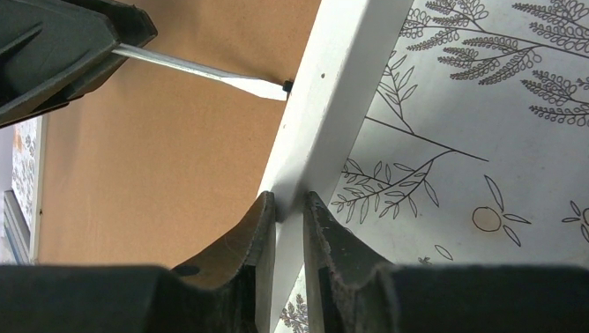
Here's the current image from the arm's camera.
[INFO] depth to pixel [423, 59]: 129 millimetres.
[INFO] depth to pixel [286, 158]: 141 millimetres.
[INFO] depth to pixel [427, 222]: 134 millimetres.
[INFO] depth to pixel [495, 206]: 118 millimetres.
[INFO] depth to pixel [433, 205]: 132 millimetres.
